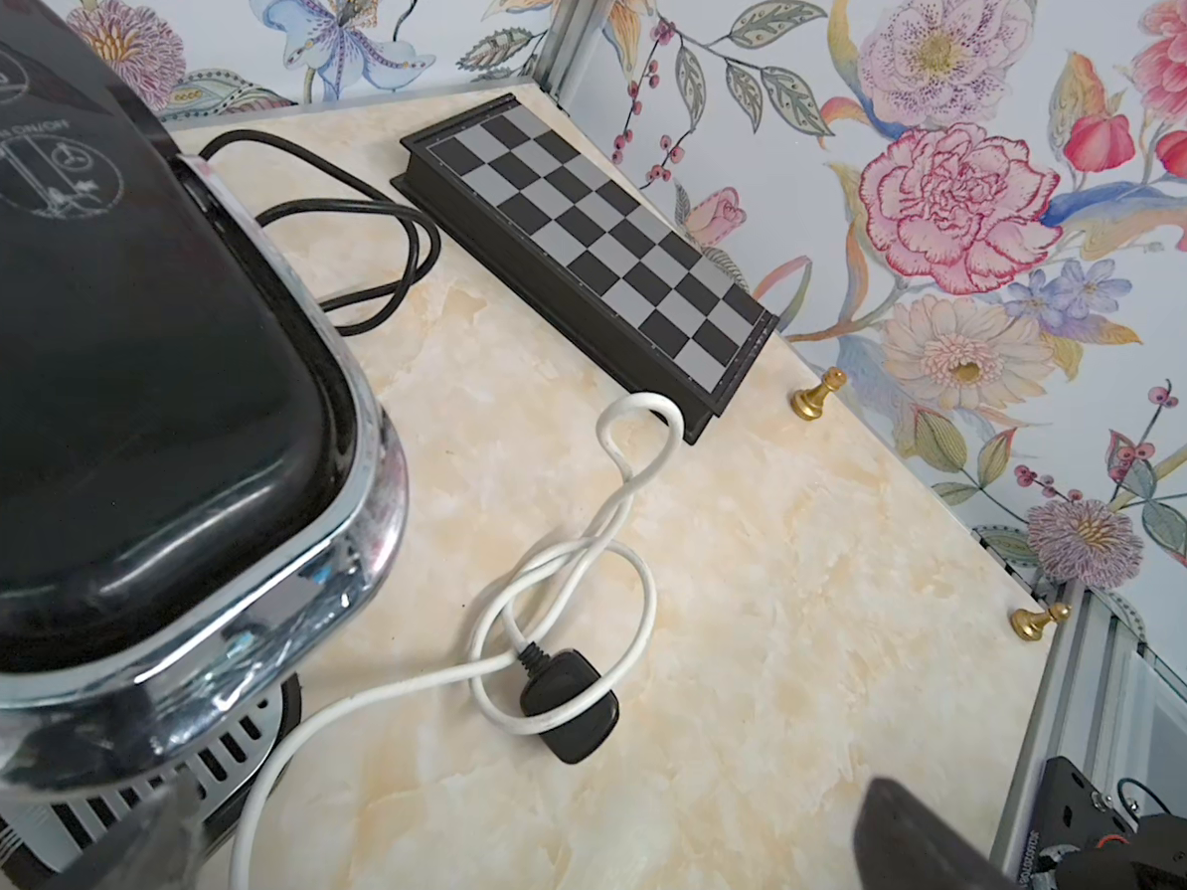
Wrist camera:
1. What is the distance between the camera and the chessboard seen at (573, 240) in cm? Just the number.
53.8
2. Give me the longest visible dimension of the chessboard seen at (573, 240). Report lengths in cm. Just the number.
31.4
